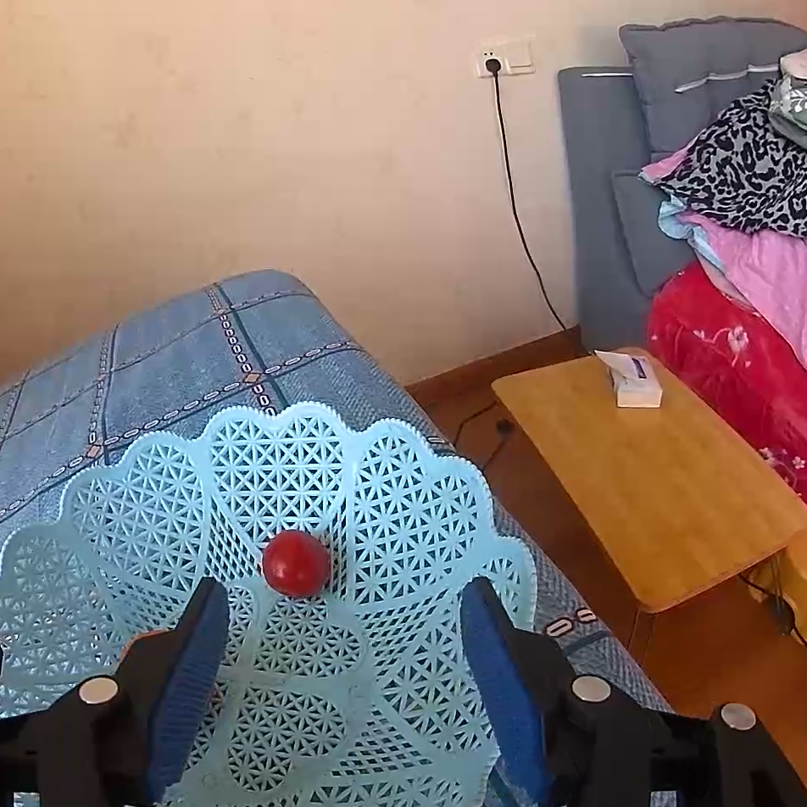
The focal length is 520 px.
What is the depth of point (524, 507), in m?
1.088
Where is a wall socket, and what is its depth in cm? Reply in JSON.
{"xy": [517, 54], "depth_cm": 95.8}
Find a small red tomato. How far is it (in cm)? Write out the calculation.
Location: (296, 563)
Opposite edges: (262, 557), (329, 568)
Apparent size = sqrt((329 - 262)^2 + (568 - 557)^2) = 68 px
Physical size: about 2.8 cm
Distance = focal length * physical size / apparent size = 520 * 2.8 / 68 = 21.4 cm
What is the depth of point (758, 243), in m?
0.749
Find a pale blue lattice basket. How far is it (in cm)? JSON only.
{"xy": [343, 754], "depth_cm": 16.2}
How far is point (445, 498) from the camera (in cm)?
19.0
